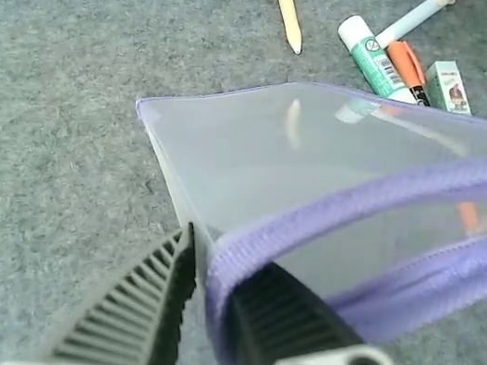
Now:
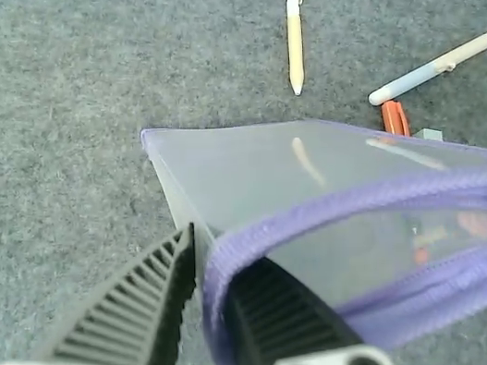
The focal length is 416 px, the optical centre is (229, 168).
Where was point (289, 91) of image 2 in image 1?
[289, 51]
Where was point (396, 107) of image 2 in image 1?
[404, 47]
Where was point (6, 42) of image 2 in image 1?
[7, 55]
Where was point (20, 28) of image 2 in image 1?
[20, 39]
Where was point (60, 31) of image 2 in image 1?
[57, 36]
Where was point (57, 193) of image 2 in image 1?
[73, 185]
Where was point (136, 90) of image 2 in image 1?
[137, 77]
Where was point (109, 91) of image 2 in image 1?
[111, 82]
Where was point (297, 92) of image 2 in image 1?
[297, 52]
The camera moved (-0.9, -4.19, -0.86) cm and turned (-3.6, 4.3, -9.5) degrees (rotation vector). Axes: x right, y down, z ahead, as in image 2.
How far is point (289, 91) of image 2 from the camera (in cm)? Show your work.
Match in image 1: (289, 51)
Lens distortion: small
Without the rotation = (289, 51) rotated by (3.6, -4.3, 9.5) degrees = (279, 33)
Disparity in y = 33 − 91 = -58 px
Pixels from centre = 33 − 168 = -135 px
Depth = (focal length × move down − pixels from centre × move ahead) ÷ disparity = (416 × (-4.19) − (-135) × (-0.86)) ÷ (-58) = (-1743.04 − 116.1) ÷ (-58) = -1859.14 ÷ (-58) = 32.1 cm
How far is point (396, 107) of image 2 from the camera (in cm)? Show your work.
Match in image 1: (404, 47)
Lens distortion: small
Without the rotation = (404, 47) rotated by (3.6, -4.3, 9.5) degrees = (390, 50)
Disparity in y = 50 − 107 = -57 px
Pixels from centre = 50 − 168 = -118 px
Depth = (focal length × move down − pixels from centre × move ahead) ÷ disparity = (416 × (-4.19) − (-118) × (-0.86)) ÷ (-57) = (-1743.04 − 101.48) ÷ (-57) = -1844.52 ÷ (-57) = 32.4 cm
